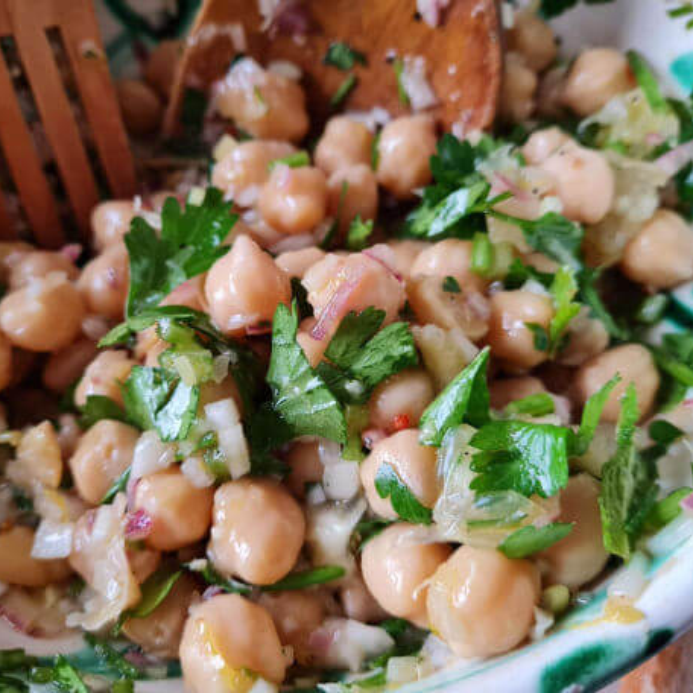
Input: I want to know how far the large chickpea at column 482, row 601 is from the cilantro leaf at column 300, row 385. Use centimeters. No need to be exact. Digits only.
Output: 3
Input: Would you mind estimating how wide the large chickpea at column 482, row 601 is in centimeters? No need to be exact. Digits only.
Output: 1
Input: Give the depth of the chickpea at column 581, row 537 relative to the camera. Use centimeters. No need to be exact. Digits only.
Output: 13
